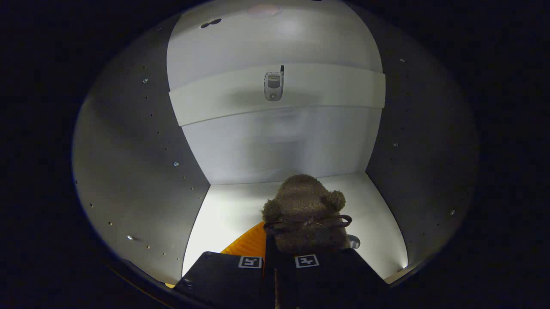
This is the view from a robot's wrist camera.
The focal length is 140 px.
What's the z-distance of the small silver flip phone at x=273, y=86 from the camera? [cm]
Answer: 16.2 cm.
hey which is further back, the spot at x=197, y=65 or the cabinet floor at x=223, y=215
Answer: Looks like the cabinet floor at x=223, y=215.
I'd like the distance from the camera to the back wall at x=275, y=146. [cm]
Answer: Roughly 22.5 cm.
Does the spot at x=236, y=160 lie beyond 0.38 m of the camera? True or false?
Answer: False
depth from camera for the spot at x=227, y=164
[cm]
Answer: 24.8 cm.
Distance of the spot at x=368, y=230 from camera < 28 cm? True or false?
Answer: True
